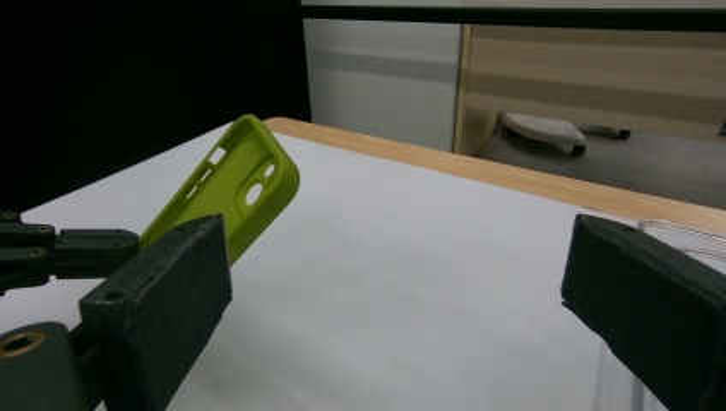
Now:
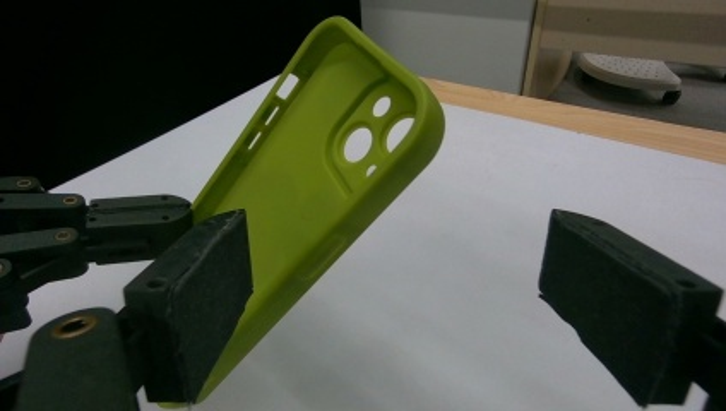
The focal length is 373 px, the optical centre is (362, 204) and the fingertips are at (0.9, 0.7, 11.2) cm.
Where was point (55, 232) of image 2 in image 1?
[29, 249]
